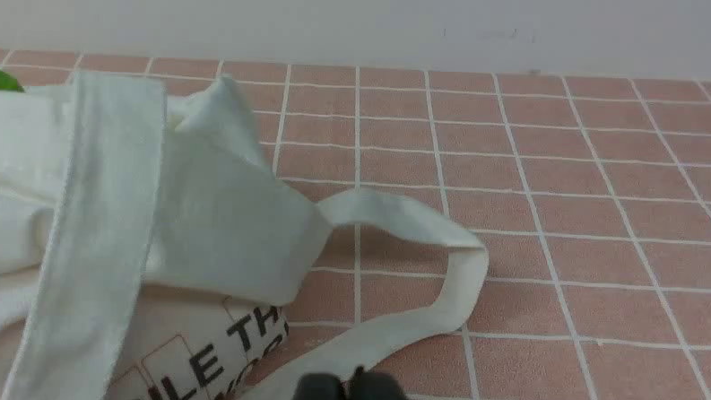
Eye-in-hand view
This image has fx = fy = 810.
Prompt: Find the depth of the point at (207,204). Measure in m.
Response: 0.244 m

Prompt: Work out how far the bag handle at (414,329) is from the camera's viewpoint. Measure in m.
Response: 0.343 m

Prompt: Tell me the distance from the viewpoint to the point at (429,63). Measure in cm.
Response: 55.7 cm

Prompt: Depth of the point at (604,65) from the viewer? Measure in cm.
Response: 56.4 cm

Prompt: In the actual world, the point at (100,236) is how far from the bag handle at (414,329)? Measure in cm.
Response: 16.6 cm

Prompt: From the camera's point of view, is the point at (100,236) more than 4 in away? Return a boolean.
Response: True

